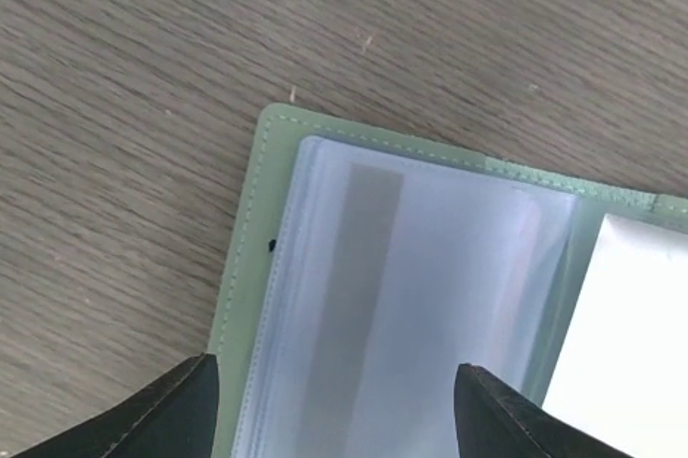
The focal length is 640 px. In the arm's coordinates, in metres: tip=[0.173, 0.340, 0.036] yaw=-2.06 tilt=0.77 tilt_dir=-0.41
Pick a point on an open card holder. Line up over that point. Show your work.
Open card holder: at (392, 335)
Where the gripper would land: (334, 366)
Gap right in the picture ~ 0.015 m
Gap up in the picture ~ 0.009 m
Picture right, in the arm's axes = (cos(yaw), sin(yaw)) = (cos(-2.06), sin(-2.06)) = (-0.470, -0.883)
Picture up, in the arm's axes = (-sin(yaw), cos(yaw)) = (0.883, -0.470)
Move = gap right * picture right + gap up * picture up = 0.015 * (-0.470, -0.883) + 0.009 * (0.883, -0.470) = (0.001, -0.017) m
New position = tip + move = (0.173, 0.340) + (0.001, -0.017) = (0.174, 0.323) m
Distance to move = sqrt(0.001**2 + (-0.017)**2) = 0.017 m
Lined up before moving (within 0.02 m)? 0.017 < 0.02, so yes
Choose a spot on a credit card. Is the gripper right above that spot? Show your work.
Credit card: at (355, 320)
Where the gripper would land: (334, 366)
Gap right in the picture ~ 0.005 m
Gap up in the picture ~ 0.013 m
Picture right, in the arm's axes = (cos(yaw), sin(yaw)) = (cos(-2.06), sin(-2.06)) = (-0.470, -0.883)
Picture up, in the arm's axes = (-sin(yaw), cos(yaw)) = (0.883, -0.470)
Move = gap right * picture right + gap up * picture up = 0.005 * (-0.470, -0.883) + 0.013 * (0.883, -0.470) = (0.009, -0.011) m
New position = tip + move = (0.173, 0.340) + (0.009, -0.011) = (0.182, 0.329) m
Distance to move = sqrt(0.009**2 + (-0.011)**2) = 0.014 m
Lined up (within 0.02 m)? 0.014 < 0.02, so yes
